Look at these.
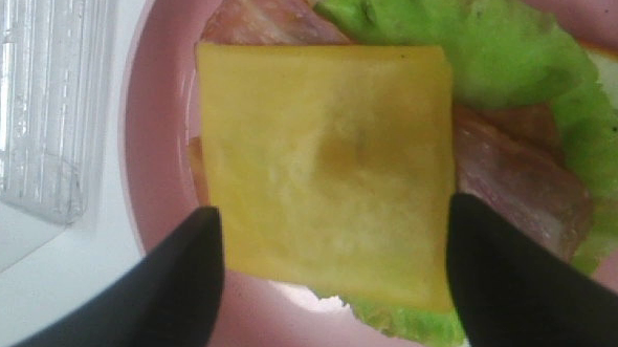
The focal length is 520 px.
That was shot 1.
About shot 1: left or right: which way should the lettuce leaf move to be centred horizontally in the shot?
Left
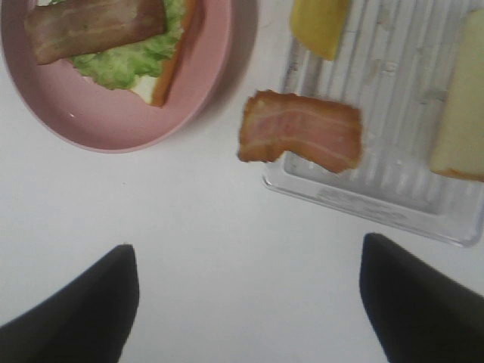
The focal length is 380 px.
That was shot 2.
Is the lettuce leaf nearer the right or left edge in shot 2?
Left
